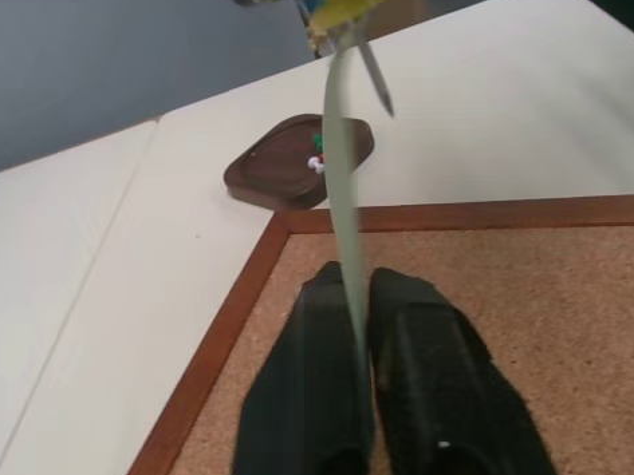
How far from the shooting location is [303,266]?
27.3 cm

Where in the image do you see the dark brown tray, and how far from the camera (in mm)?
[267,178], 341 mm

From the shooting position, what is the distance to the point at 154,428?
0.222 metres

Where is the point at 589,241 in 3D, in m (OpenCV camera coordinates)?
(0.115, 0.002, 0.222)

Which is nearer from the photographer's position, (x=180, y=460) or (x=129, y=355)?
(x=180, y=460)

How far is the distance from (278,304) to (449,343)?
0.195m

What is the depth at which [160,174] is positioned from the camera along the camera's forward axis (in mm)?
433

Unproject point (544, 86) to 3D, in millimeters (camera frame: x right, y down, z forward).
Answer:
(143, -95, 331)

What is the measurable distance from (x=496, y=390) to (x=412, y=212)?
0.213 metres

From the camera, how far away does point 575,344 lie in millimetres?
189

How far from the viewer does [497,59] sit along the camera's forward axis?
38.1 cm

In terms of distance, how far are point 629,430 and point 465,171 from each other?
0.531ft

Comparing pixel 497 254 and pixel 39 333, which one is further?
pixel 39 333

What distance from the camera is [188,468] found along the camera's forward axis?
0.204m

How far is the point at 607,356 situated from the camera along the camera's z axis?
18.1 cm

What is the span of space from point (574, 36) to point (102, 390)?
1.233 feet

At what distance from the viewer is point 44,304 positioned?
0.342 metres

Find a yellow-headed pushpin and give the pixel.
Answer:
(345, 10)

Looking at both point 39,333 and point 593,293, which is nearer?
point 593,293

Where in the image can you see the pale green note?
(347, 183)
